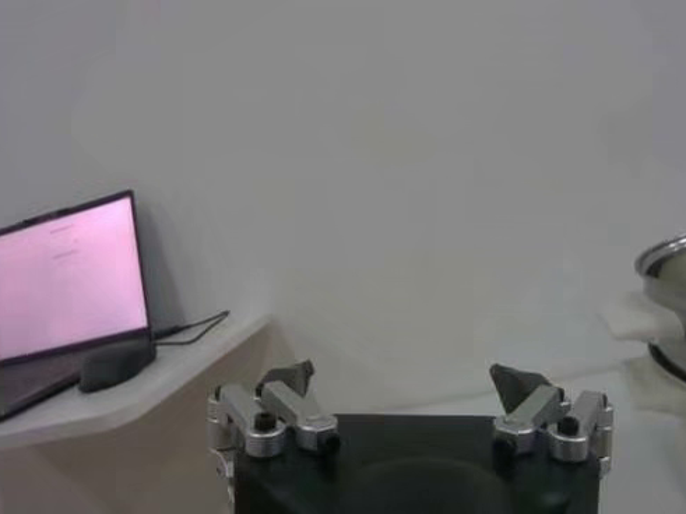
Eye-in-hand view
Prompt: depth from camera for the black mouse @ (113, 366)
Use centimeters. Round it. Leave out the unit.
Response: 57

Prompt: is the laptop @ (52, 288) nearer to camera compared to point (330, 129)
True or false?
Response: false

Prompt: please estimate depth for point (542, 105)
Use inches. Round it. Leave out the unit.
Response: 24

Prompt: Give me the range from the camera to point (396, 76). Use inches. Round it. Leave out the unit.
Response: 26

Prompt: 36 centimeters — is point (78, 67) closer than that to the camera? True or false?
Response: false

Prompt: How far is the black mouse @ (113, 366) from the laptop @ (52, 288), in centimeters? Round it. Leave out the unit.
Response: 34

